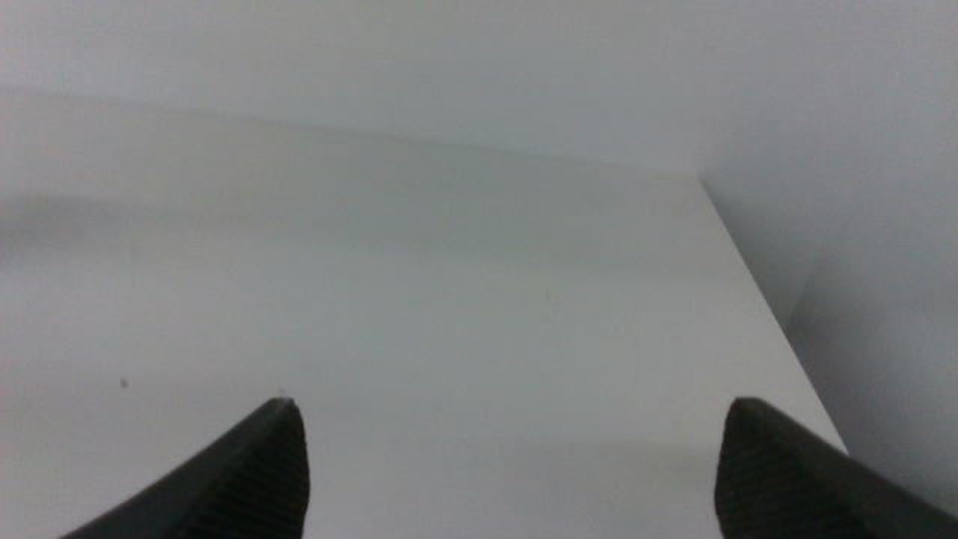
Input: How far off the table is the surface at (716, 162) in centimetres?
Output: 1.9
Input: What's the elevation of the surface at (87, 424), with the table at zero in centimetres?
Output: 0.0
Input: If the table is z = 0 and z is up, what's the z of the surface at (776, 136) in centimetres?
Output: 5.1
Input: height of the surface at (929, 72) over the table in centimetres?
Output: 13.1
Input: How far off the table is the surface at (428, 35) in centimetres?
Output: 10.1
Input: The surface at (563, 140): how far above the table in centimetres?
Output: 2.3
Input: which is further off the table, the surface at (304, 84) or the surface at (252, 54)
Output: surface at (252, 54)
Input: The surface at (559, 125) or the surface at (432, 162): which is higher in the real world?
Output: surface at (559, 125)
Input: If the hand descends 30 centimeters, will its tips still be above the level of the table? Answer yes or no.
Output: no
